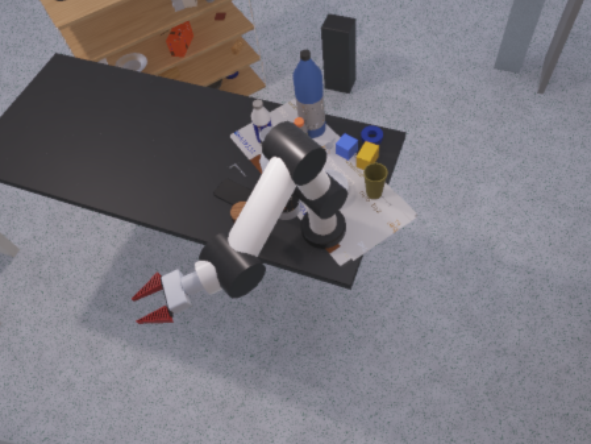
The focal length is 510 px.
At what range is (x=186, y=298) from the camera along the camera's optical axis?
109.5 cm

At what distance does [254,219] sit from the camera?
1096 mm

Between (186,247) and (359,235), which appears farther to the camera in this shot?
(186,247)

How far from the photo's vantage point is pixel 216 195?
1605 millimetres

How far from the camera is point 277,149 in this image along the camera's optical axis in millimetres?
1117

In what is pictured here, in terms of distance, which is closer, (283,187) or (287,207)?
(283,187)

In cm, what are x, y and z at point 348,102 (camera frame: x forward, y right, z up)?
(289.2, 29.8, 67.6)

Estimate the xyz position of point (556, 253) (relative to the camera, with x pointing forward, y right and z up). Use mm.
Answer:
(2278, 1188, -143)

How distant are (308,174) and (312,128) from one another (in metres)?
0.56

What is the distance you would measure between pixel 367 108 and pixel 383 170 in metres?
1.45

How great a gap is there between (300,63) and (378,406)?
134.1 cm

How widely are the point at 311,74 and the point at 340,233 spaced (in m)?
0.47

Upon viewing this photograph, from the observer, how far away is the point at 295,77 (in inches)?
59.51

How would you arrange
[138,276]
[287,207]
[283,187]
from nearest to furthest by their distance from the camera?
1. [283,187]
2. [287,207]
3. [138,276]

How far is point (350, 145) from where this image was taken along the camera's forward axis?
5.260ft

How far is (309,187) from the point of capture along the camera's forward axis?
1.23m

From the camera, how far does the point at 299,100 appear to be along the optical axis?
1573 millimetres
